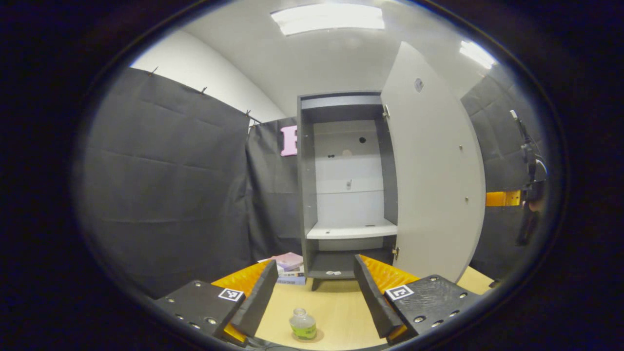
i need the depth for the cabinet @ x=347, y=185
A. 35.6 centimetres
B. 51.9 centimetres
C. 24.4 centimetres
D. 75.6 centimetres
B
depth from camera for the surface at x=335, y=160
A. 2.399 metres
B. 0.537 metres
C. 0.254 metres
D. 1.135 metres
B
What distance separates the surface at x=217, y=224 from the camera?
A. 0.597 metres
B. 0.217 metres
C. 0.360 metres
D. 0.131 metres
A
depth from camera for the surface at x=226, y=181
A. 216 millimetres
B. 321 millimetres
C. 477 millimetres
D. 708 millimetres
D
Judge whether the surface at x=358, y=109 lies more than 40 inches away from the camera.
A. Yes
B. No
B
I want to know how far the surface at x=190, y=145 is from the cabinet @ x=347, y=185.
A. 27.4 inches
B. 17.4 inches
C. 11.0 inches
A
